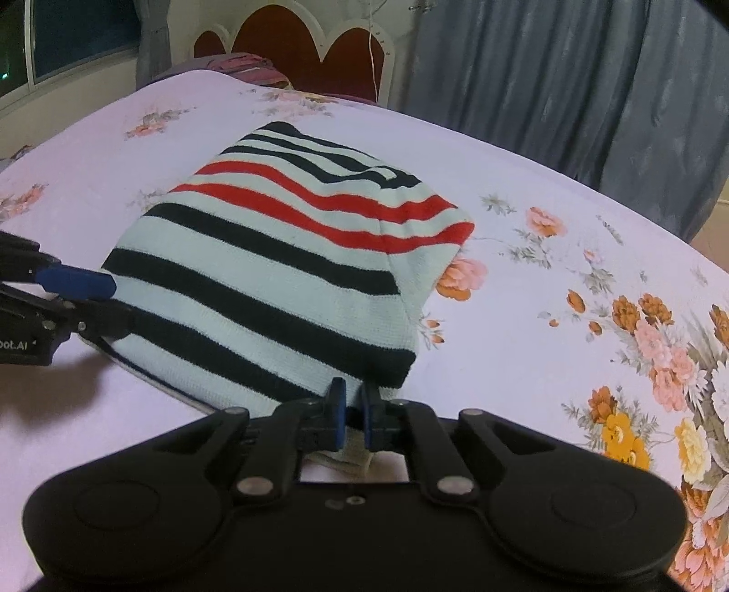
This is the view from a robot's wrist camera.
Measured point to point, the pillow near <248, 68> and pixel <170, 440> are 62 inches apart.
How much farther pixel <506, 126> is than pixel <275, 560> from the camera: 46 inches.
From the lens, pixel <170, 440> is about 3 inches away.
The range from the camera to pixel <495, 247> is 11 inches.
Measured point to point, pixel <275, 560> and pixel <528, 384> are 7 inches apart.
Out of pixel <528, 384> and the pillow near <248, 68>, the one further from the camera is the pillow near <248, 68>.
Relative to the camera, pixel <605, 159> sits at a depth of 41 inches.
